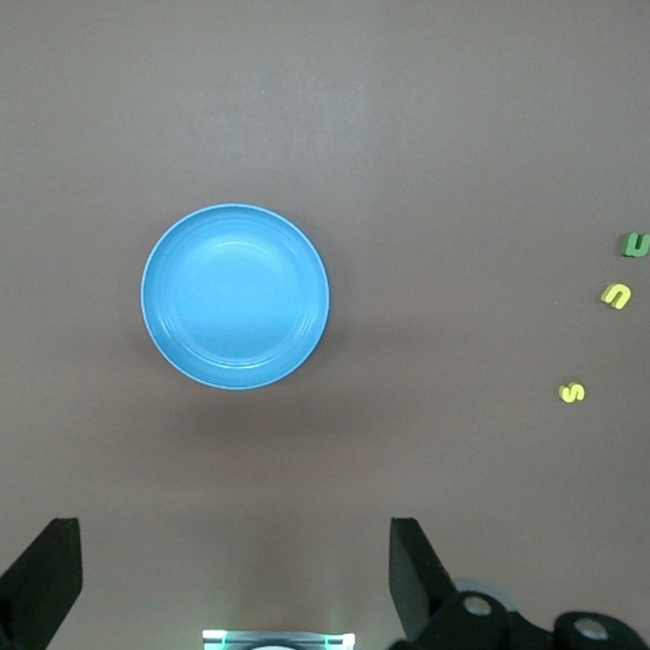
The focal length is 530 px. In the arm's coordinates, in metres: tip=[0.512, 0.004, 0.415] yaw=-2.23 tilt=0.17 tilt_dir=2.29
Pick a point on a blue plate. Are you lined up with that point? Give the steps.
Blue plate: at (233, 278)
Going straight down, the gripper lands at: (271, 292)
Gap right in the picture ~ -0.040 m
Gap up in the picture ~ 0.017 m
Picture right, in the arm's axes = (cos(yaw), sin(yaw)) = (cos(-2.23), sin(-2.23)) = (-0.612, -0.790)
Picture up, in the arm's axes = (-sin(yaw), cos(yaw)) = (0.790, -0.612)
Move = gap right * picture right + gap up * picture up = -0.040 * (-0.612, -0.790) + 0.017 * (0.790, -0.612) = (0.038, 0.021) m
New position = tip + move = (0.512, 0.004) + (0.038, 0.021) = (0.550, 0.025) m
Distance to move = sqrt(0.038**2 + 0.021**2) = 0.043 m
Lined up (within 0.02 m)? 0.043 >= 0.02, so no
